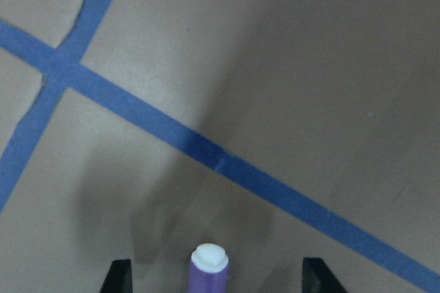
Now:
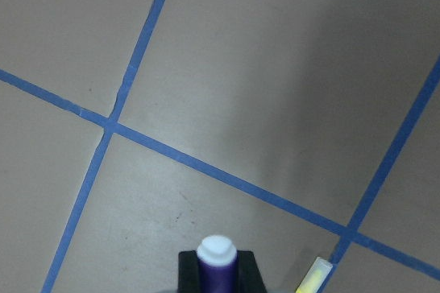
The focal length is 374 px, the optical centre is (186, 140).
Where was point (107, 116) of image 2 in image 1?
[55, 44]
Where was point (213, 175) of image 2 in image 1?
[294, 209]
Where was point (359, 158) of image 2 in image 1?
out of view
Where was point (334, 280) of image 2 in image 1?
out of view
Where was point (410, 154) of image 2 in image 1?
out of view
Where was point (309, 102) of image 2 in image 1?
out of view
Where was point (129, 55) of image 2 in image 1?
out of view
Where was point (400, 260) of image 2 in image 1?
out of view
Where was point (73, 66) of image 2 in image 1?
out of view
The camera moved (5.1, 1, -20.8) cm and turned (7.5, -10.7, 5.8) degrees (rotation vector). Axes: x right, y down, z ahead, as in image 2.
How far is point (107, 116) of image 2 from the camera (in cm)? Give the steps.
Same point in image 1: (55, 44)
Lens distortion: small
Corrected for the turn = (55, 44) rotated by (-7.5, 10.7, -5.8) degrees = (125, 107)
Disparity in x = 125 − 107 = 18 px
Pixels from centre = 125 − 186 = -61 px
Depth = (focal length × move right − pixels from centre × move ahead) / disparity = (374 × 5.1 − (-61) × (-20.8)) / 18 = (1907.4 − 1268.8) / 18 = 638.6 / 18 = 35.5 cm
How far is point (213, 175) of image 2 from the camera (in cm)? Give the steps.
Same point in image 1: (294, 209)
Lens distortion: small
Corrected for the turn = (294, 209) rotated by (-7.5, 10.7, -5.8) degrees = (390, 252)
Disparity in x = 390 − 213 = 177 px
Pixels from centre = 390 − 186 = 204 px
Depth = (focal length × move right − pixels from centre × move ahead) / disparity = (374 × 5.1 − 204 × (-20.8)) / 177 = (1907.4 − (-4243.2)) / 177 = 6150.6 / 177 = 34.7 cm
